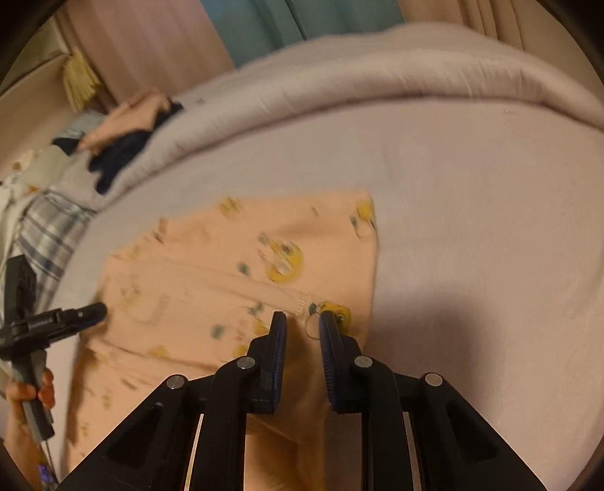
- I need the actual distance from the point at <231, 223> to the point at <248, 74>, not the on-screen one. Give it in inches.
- ~18.9 in
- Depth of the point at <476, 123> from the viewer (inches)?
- ~6.1 in
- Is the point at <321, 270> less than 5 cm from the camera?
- no
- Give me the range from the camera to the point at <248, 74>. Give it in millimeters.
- ~418 mm
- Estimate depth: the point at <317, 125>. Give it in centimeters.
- ~22.6 cm
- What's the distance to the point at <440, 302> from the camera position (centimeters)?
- ~9.1 cm
